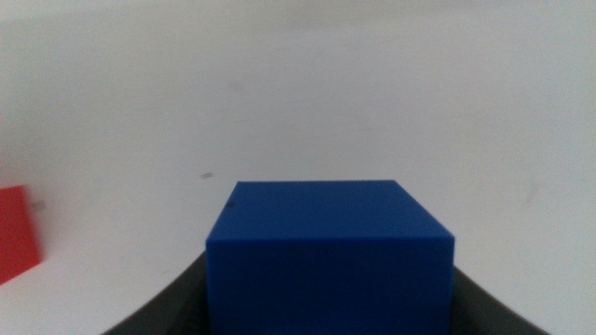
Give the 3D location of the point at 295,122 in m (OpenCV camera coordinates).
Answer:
(0.003, -0.030, 0.270)

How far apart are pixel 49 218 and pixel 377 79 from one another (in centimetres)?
22.5

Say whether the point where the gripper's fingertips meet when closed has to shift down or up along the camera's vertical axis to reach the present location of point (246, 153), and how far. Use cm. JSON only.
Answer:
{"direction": "up", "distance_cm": 4.3}

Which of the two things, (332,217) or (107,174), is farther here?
(107,174)

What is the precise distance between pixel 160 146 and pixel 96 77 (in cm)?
5.8

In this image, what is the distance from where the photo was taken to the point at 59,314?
26.5 centimetres

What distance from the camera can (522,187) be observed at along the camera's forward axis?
0.910 feet

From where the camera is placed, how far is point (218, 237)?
8.8 cm

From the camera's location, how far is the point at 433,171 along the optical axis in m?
0.275

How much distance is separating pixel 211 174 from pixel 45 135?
0.105 metres

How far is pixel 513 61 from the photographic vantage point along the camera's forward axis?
276 millimetres

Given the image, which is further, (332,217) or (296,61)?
(296,61)

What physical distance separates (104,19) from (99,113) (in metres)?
0.059

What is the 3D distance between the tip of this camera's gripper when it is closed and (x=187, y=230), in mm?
166

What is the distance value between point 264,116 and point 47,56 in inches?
5.44

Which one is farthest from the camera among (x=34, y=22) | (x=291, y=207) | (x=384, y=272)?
(x=34, y=22)

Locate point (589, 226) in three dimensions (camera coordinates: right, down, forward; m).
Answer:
(0.198, 0.038, 0.280)

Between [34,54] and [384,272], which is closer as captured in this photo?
[384,272]

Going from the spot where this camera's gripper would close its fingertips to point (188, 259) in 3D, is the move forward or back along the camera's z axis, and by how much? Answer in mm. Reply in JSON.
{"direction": "forward", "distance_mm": 149}

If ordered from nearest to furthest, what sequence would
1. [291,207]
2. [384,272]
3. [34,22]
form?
[384,272] → [291,207] → [34,22]

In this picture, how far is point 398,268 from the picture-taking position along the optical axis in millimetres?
89

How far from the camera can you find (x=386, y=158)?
273 mm

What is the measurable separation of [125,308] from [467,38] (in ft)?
0.915

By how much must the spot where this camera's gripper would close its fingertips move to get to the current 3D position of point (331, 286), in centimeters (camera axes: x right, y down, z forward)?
(0.1, -0.8, -3.1)

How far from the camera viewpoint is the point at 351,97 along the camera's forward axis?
271 mm

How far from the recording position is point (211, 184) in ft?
0.879

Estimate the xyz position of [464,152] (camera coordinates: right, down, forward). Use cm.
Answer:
(11.3, -1.1, 27.5)
